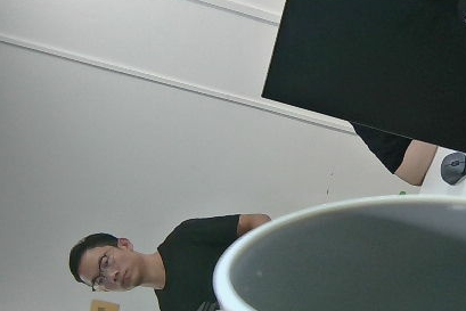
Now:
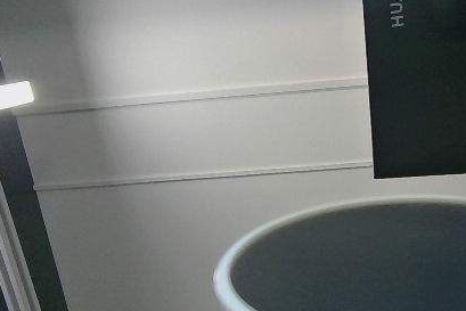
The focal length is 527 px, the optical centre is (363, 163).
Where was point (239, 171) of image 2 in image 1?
[108, 62]
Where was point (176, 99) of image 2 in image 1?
out of view
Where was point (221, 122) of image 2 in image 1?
[104, 1]
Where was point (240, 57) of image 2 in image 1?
out of view
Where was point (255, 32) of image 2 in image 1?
out of view
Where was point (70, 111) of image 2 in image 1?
out of view
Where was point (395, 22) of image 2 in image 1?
out of view
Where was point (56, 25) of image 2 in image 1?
out of view
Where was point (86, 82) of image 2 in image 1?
out of view
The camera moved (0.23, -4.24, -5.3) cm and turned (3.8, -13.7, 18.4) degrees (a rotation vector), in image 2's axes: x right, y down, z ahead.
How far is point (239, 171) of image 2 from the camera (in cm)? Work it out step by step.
Match in image 1: (108, 62)
Lens distortion: small
Corrected for the turn = (108, 62) rotated by (-3.8, 13.7, -18.4) degrees = (238, 163)
Parallax in y = 163 - 171 = -8 px, too small to triangulate
Estimated depth: about 278.7 cm
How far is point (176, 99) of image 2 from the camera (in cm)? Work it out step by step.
Match in image 1: out of view, so can't triangulate
Estimated depth: about 270.9 cm
